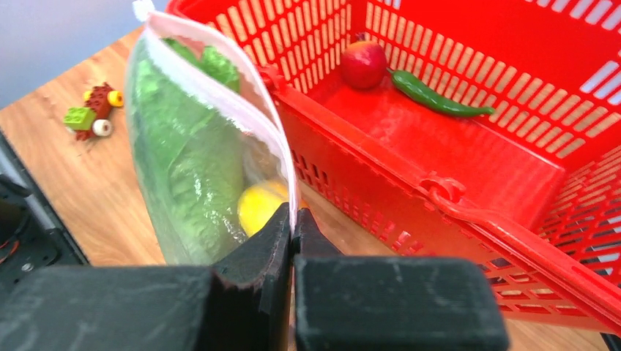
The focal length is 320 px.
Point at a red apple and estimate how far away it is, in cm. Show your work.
Location: (363, 58)
Edge pixels: (349, 85), (377, 43)
Size in the image = √((377 − 349)² + (85 − 43)²) = 50 px
Physical size ≈ 7.5 cm
Depth = focal length × physical size / size in the image = 320 × 7.5 / 50 = 48.0 cm
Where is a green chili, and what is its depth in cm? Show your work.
Location: (406, 82)
Edge pixels: (391, 78), (478, 115)
Size in the image = √((478 − 391)² + (115 − 78)²) = 95 px
Physical size ≈ 14.0 cm
Depth = focal length × physical size / size in the image = 320 × 14.0 / 95 = 47.2 cm
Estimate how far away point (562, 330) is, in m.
0.35
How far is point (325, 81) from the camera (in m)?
0.53
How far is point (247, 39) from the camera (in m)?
0.37
